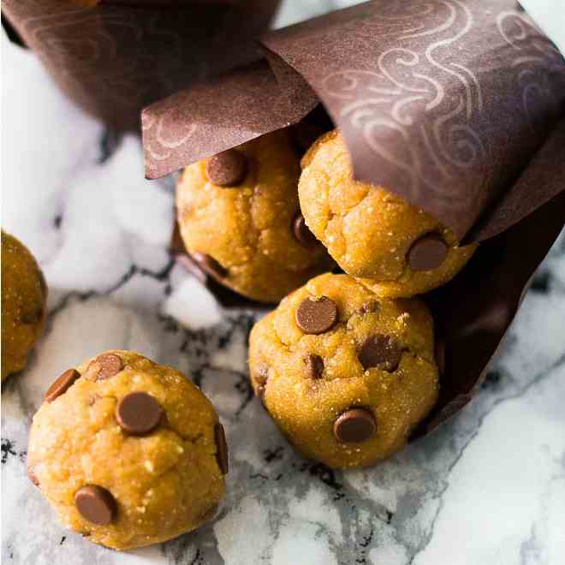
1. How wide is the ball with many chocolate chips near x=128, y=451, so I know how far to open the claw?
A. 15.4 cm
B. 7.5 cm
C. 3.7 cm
C
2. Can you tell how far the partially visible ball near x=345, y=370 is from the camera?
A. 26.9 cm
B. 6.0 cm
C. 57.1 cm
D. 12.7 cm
A
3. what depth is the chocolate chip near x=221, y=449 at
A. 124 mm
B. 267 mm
B
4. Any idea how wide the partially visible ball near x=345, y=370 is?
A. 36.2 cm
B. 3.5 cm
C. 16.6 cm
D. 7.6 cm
B
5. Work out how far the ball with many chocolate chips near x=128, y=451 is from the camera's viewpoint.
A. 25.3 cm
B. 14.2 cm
A
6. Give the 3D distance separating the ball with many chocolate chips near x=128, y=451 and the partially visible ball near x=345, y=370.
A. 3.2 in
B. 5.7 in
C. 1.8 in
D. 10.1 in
C
